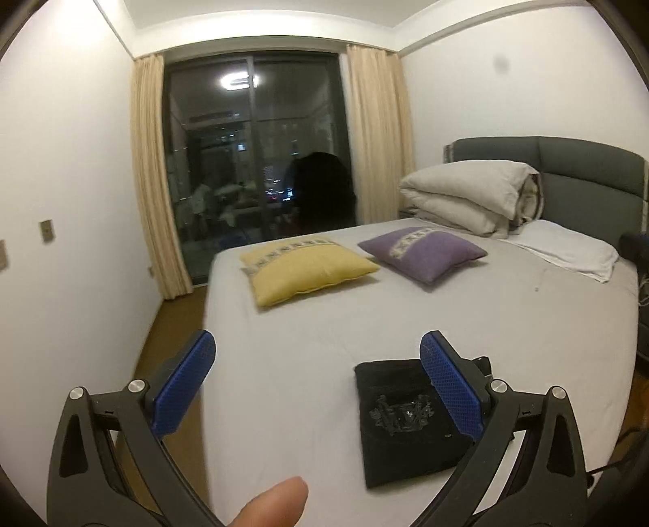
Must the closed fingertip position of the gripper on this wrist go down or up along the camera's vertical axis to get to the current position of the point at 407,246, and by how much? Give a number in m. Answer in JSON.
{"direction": "up", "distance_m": 0.091}

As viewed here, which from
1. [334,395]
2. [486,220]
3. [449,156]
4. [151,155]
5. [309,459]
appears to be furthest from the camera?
[449,156]

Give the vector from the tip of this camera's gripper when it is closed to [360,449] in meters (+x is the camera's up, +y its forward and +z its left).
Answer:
(-0.241, 0.159, -0.060)

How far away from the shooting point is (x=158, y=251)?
5.738ft

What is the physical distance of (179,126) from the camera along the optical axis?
197.5cm

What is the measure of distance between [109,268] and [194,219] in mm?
1388

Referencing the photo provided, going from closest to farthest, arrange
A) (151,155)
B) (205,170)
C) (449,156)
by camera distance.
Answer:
(151,155) → (449,156) → (205,170)

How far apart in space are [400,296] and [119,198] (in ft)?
5.92

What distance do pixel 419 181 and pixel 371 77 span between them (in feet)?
4.82

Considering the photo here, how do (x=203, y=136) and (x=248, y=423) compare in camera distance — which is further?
(x=203, y=136)

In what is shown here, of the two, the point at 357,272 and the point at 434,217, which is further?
the point at 434,217

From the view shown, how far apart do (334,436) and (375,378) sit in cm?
12.0

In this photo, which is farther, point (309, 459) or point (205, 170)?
point (205, 170)

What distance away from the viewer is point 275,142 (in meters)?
2.40

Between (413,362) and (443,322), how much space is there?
0.680ft

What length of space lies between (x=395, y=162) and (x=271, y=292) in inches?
87.36

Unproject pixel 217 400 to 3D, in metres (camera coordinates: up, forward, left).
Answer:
(-0.258, 0.387, 0.191)

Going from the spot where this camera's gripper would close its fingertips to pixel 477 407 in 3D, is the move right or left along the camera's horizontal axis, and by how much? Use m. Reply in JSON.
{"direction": "right", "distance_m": 0.051}

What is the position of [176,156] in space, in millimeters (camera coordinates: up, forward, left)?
(1077, 2082, 1456)

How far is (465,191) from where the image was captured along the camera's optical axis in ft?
4.06

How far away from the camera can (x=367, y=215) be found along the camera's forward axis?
2.44 metres

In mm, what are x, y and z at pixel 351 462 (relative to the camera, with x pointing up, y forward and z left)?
(-284, 269, -45)

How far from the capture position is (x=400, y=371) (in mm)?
395

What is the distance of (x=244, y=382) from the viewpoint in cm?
43.3

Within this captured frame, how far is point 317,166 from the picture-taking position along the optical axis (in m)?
2.03

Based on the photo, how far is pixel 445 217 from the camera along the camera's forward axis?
146.1 centimetres

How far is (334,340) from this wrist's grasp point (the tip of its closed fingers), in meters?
0.45
